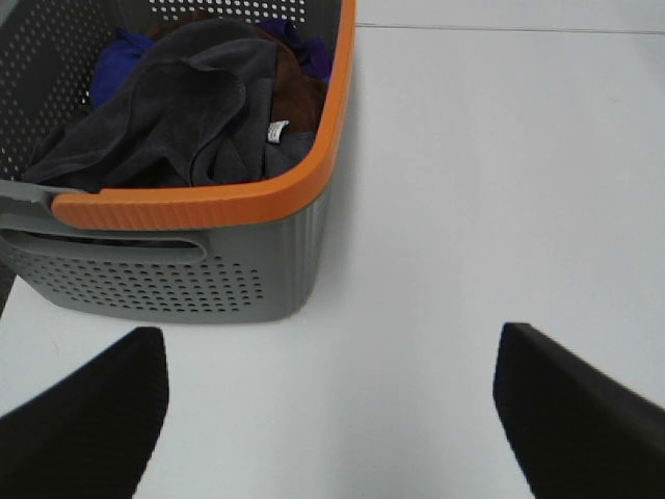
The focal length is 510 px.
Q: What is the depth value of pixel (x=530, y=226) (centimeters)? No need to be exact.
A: approx. 49 centimeters
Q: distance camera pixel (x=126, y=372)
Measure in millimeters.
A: approx. 98 millimeters
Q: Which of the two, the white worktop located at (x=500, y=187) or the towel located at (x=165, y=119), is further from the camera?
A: the white worktop
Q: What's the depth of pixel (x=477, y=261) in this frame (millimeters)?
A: approx. 467 millimeters
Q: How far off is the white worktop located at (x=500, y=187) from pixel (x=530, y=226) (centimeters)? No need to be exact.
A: approx. 5 centimeters
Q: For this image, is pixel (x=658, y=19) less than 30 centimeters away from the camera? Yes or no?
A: no
